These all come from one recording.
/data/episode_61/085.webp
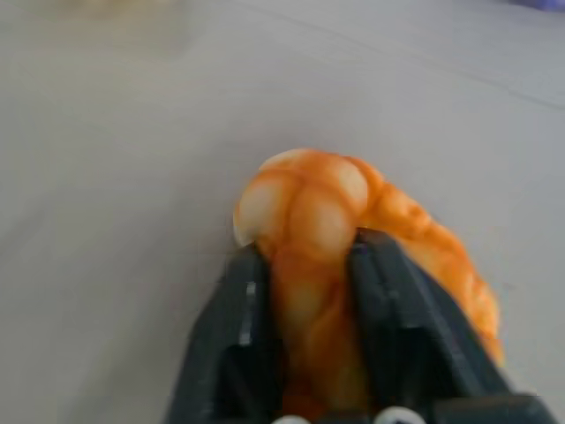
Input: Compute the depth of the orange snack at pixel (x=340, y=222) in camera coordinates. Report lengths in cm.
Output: It's roughly 8.1 cm from the lens.
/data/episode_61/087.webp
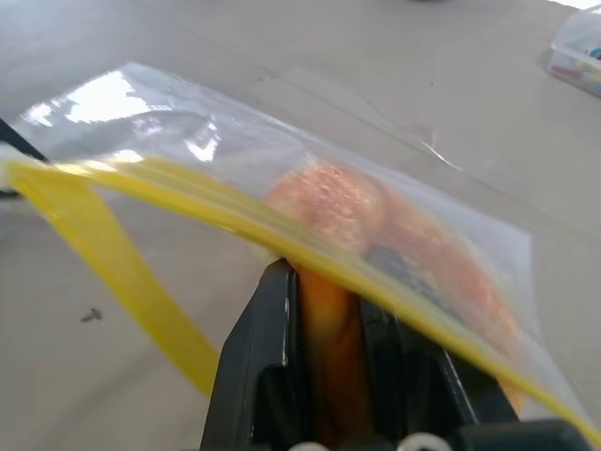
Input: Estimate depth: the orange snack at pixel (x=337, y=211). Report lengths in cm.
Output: The orange snack at pixel (x=337, y=211) sits about 9.0 cm away.
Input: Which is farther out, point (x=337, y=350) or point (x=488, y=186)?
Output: Point (x=488, y=186) is further away.
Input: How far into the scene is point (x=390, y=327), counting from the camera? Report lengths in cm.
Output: Maybe 6.3 cm.
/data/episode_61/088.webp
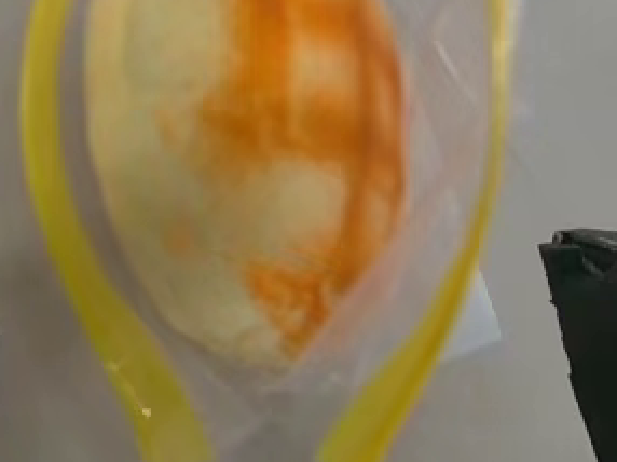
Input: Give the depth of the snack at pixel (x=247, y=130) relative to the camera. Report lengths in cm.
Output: 14.0 cm or so.
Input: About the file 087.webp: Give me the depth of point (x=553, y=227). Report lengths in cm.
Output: Around 20.3 cm.
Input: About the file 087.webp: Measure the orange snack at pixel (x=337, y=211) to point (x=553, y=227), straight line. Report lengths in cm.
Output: approx 17.2 cm
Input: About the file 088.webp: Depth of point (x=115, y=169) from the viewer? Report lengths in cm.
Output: Looks like 14.5 cm.
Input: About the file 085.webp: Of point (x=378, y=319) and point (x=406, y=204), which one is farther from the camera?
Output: That would be point (x=406, y=204).
